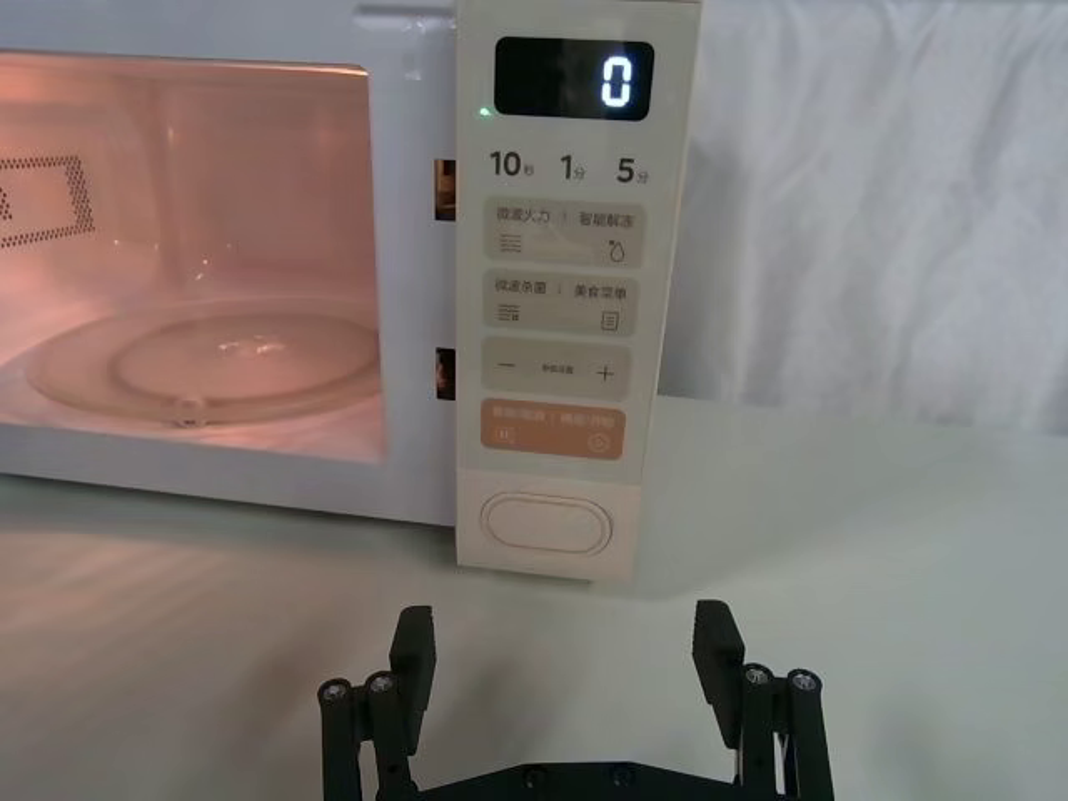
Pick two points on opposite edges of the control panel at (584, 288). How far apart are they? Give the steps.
Physical size ≈ 7.9 cm
Edge pixels: (457, 288), (666, 289)
Size in the image = √((666 − 457)² + (289 − 288)²) = 209 px
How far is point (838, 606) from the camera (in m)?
0.31
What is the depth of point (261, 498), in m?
0.34
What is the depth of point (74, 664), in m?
0.26
